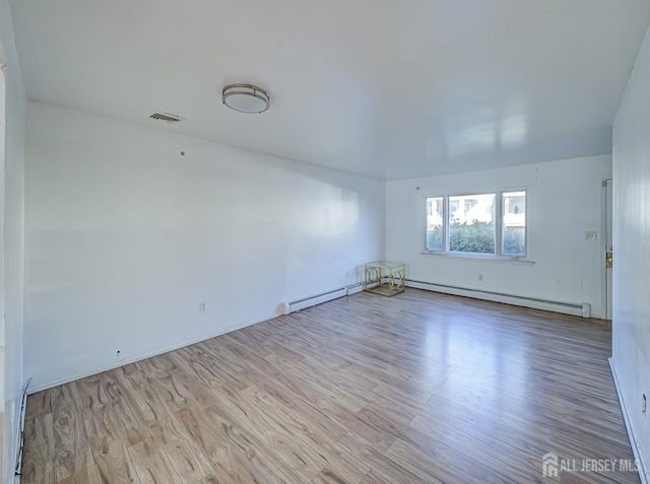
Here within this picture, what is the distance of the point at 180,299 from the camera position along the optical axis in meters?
3.16

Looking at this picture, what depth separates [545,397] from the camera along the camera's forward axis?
2.24 metres

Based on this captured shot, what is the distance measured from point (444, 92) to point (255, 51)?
1383 millimetres

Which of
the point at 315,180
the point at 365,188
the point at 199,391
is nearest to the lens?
the point at 199,391

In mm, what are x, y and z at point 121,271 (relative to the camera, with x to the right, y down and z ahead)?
(-1993, 288, 2734)

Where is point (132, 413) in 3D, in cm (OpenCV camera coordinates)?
(-144, 128, 209)

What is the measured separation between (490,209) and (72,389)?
605 cm

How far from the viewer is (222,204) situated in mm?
3494

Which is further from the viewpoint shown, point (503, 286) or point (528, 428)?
point (503, 286)

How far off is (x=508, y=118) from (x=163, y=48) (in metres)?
2.81

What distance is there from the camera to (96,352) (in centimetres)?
262

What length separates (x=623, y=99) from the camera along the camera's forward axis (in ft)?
6.96

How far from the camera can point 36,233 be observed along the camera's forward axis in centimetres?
229

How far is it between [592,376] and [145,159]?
4.73 meters

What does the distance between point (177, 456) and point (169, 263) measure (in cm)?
190

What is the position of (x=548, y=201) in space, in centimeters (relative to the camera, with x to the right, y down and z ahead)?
(351, -64, 438)

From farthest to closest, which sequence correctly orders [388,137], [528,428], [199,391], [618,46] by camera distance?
[388,137], [199,391], [528,428], [618,46]

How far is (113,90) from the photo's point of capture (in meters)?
2.09

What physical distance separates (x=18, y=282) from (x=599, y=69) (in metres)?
4.12

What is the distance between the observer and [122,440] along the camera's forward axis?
1827 millimetres

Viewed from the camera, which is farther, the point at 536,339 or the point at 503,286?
the point at 503,286

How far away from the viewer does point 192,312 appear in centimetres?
327

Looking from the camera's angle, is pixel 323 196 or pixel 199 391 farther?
pixel 323 196
